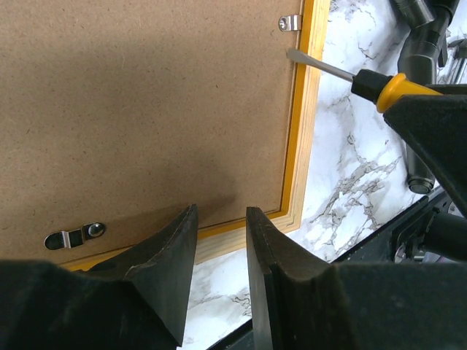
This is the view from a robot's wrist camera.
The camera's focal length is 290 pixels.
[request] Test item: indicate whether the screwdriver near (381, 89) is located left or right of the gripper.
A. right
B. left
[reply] A. right
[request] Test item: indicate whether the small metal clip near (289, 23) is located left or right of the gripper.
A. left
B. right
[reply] B. right
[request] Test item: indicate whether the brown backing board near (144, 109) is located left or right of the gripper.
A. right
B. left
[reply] B. left
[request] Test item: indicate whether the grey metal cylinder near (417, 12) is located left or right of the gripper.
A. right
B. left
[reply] A. right
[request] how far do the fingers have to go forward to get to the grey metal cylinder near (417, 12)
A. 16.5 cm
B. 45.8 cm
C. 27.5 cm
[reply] A. 16.5 cm
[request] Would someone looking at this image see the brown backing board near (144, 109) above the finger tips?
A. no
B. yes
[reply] B. yes
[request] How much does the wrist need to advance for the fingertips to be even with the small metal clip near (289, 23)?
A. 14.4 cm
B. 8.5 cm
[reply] B. 8.5 cm
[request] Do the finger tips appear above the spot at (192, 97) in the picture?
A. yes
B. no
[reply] B. no
